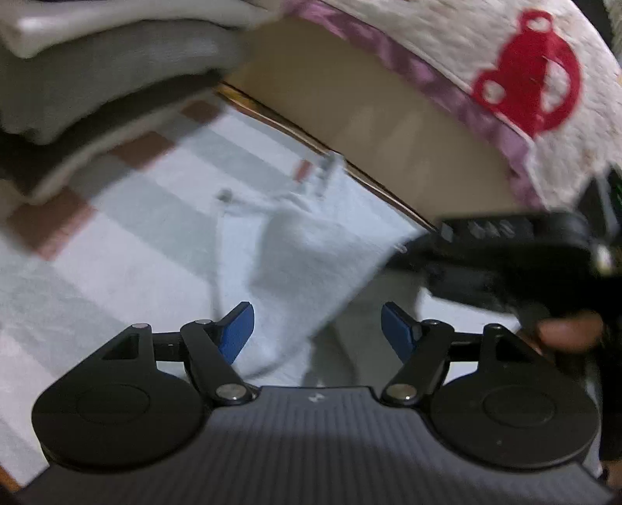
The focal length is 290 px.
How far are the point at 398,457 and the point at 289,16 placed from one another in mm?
517

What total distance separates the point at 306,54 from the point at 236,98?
0.13 metres

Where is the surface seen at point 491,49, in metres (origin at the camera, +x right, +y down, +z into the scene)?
(0.275, -0.301, 0.313)

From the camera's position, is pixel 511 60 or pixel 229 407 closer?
pixel 229 407

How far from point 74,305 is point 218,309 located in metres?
0.11

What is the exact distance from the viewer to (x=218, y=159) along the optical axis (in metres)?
0.30

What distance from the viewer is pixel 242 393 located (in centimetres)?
6.1

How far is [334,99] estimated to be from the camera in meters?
0.45

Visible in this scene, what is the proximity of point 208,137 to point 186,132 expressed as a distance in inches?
1.10

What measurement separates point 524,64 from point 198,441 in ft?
1.78

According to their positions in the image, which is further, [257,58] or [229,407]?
[257,58]

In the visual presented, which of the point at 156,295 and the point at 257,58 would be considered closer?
the point at 156,295

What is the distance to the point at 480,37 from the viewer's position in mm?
308

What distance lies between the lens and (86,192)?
7.23 inches

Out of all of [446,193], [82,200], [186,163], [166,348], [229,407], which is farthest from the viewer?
[446,193]

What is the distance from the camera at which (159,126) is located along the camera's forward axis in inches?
10.92

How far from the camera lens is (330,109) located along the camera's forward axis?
458mm

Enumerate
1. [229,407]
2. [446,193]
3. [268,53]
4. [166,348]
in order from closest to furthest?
[229,407], [166,348], [268,53], [446,193]

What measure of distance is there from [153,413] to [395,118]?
49.5 cm

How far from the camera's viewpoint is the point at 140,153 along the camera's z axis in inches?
9.47

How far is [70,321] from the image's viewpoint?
0.427ft

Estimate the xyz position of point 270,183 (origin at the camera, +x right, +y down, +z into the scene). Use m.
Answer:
(-0.049, -0.067, 0.318)

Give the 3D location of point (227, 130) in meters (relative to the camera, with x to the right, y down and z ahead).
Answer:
(-0.112, -0.144, 0.341)
